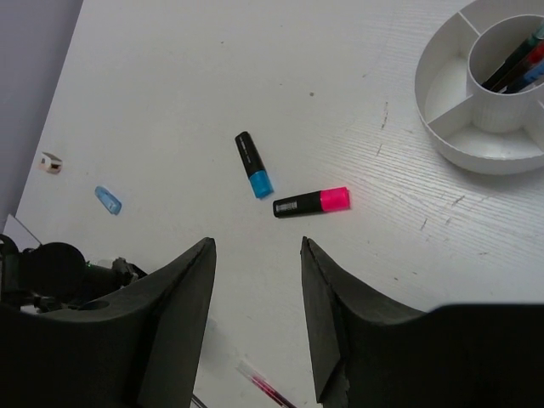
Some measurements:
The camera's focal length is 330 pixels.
the round white divided dish at pixel [488, 132] lateral side:
right
distance from fingertips to the blue marker at pixel [253, 166]:
13.4 in
the pen at pixel [528, 46] distance (gripper tips):
10.5 in
